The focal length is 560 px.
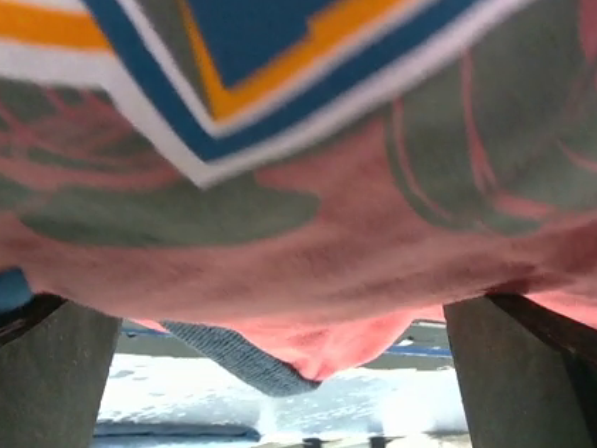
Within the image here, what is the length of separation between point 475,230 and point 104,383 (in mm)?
101

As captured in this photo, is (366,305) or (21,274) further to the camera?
(366,305)

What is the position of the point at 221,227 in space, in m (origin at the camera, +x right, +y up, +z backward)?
(-0.009, 0.000, -0.067)

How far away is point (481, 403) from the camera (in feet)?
0.397

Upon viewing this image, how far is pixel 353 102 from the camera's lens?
0.055m

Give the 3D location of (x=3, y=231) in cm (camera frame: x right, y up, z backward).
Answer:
(-3.4, -0.1, -6.3)

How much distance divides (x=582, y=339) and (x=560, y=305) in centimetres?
2.7

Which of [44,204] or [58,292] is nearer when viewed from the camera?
[44,204]

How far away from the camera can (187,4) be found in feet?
0.148

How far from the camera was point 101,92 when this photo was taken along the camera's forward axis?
0.158 feet

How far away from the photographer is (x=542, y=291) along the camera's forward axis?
0.110m

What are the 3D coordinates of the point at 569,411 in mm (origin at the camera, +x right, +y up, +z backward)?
(41, -28, -84)

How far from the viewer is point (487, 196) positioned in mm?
68

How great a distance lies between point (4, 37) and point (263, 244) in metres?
0.039

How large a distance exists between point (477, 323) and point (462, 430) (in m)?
0.783

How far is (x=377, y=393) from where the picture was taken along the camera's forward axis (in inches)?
18.48

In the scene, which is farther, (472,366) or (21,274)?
(472,366)

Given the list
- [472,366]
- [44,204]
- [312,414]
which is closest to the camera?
[44,204]

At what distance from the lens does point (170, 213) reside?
2.52 inches

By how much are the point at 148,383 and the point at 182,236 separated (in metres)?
0.331

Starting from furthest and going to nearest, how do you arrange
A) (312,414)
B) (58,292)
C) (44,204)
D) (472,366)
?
(312,414) > (472,366) > (58,292) > (44,204)

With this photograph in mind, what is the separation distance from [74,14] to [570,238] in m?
0.076

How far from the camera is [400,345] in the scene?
0.331 metres
